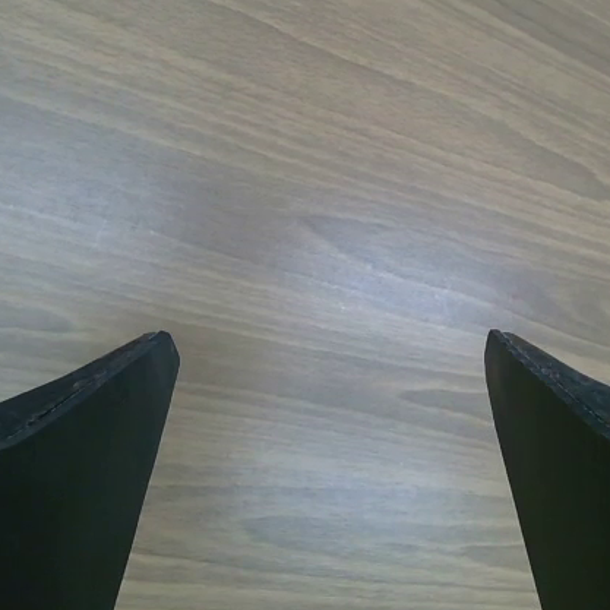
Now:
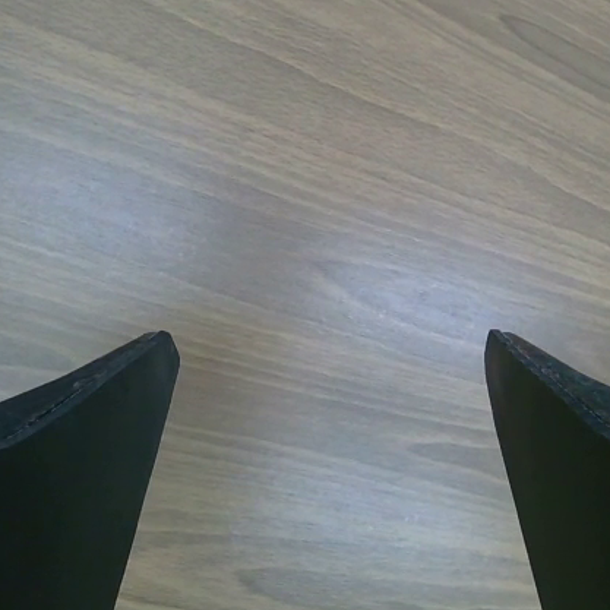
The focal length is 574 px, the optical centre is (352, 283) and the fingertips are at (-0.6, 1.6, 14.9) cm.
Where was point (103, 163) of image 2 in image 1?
[88, 124]
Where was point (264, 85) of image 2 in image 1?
[244, 45]
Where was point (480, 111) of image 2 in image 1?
[454, 68]
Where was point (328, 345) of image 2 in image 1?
[319, 298]
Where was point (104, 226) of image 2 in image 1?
[93, 186]
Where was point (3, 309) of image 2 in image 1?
out of view
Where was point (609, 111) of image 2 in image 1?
[575, 67]
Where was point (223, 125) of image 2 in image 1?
[205, 84]
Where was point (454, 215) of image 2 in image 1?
[433, 169]
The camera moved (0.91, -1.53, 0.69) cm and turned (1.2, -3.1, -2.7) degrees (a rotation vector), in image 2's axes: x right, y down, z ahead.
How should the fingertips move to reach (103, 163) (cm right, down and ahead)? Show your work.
Match in image 1: (88, 124)
Lens distortion: small
Without the rotation = (88, 124) rotated by (-1.2, 3.1, 2.7) degrees = (133, 129)
Disparity in y = 129 − 163 = -34 px
Pixels from centre = 129 − 283 = -154 px
Depth = (focal length × move down − pixels from centre × move ahead) / disparity = (574 × (-1.53) − (-154) × 0.69) / (-34) = (-878.22 − (-106.26)) / (-34) = -771.96 / (-34) = 22.7 cm
Right of the camera = (x − centre x) × depth / focal length = (103 − 352) × 22.7 / 574 = -9.8 cm
Down from the camera = (y − centre y) × depth / focal length = (163 − 283) × 22.7 / 574 = -4.7 cm
Offset = (right, down, depth) − fingertips = (-9.8, -4.7, 22.7) − (-0.6, 1.6, 14.9) = (-9.2, -6.3, 7.8) cm
Between the fingers? no
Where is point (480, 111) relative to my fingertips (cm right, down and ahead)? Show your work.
Match in image 1: (454, 68)
Lens distortion: small
Without the rotation = (454, 68) rotated by (-1.2, 3.1, 2.7) degrees = (495, 85)
Disparity in y = 85 − 111 = -26 px
Pixels from centre = 85 − 283 = -198 px
Depth = (focal length × move down − pixels from centre × move ahead) / disparity = (574 × (-1.53) − (-198) × 0.69) / (-26) = (-878.22 − (-136.62)) / (-26) = -741.6 / (-26) = 28.5 cm
Right of the camera = (x − centre x) × depth / focal length = (480 − 352) × 28.5 / 574 = 6.4 cm
Down from the camera = (y − centre y) × depth / focal length = (111 − 283) × 28.5 / 574 = -8.5 cm
Offset = (right, down, depth) − fingertips = (6.4, -8.5, 28.5) − (-0.6, 1.6, 14.9) = (7.0, -10.1, 13.6) cm
Between the fingers? no
